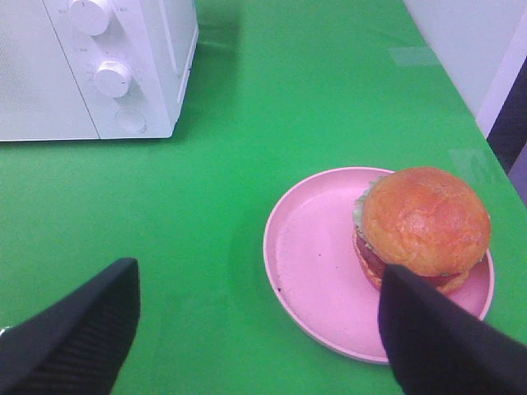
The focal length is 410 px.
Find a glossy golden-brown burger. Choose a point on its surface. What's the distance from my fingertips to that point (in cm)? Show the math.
Where the fingertips would meet: at (264, 289), depth ≈ 12.0 cm
Glossy golden-brown burger: at (422, 225), depth ≈ 30.8 cm
Ahead = object depth - fingertip depth = 30.8 - 12.0 = 18.8 cm
Right of the fingertips ≈ 11.8 cm
Down from the fingertips ≈ 0.0 cm
Total distance = √(ahead² + right² + down²) = √(18.8² + 11.8² + 0.0²) = 22.2 cm
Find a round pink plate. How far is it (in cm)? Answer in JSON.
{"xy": [317, 263], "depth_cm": 39.4}
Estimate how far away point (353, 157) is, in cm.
49.6
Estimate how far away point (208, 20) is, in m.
0.747
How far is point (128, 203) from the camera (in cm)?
46.1
